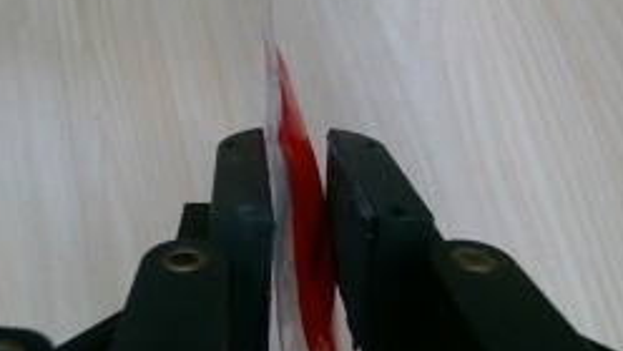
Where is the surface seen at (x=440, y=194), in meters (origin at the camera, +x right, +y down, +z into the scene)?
(0.066, 0.009, 0.293)

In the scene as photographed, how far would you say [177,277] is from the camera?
66 mm

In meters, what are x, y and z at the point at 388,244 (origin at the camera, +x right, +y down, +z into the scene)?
(0.010, 0.009, 0.077)

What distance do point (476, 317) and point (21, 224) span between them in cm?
25.1

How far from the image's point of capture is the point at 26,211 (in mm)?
257

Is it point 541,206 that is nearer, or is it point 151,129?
point 151,129

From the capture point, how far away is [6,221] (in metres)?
0.254

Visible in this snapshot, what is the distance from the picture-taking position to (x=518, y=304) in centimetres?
6.6

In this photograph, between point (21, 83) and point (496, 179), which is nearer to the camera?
point (21, 83)

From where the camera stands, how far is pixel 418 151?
293mm

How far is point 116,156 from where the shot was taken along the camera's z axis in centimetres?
26.6

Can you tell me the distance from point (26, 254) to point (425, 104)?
0.217m

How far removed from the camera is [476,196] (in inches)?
11.68

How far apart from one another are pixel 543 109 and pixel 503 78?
2.7 centimetres

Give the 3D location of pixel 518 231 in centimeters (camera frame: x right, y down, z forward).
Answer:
(10.6, 2.9, 29.9)

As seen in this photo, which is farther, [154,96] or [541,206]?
[541,206]

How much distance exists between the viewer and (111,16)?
0.889ft

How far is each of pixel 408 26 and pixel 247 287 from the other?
24.9 cm

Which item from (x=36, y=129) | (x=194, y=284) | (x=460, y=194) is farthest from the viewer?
(x=460, y=194)

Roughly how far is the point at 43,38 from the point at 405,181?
24.4 centimetres

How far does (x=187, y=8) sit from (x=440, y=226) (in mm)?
174

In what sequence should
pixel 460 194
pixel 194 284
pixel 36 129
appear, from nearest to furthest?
pixel 194 284, pixel 36 129, pixel 460 194

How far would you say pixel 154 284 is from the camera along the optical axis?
0.212 ft
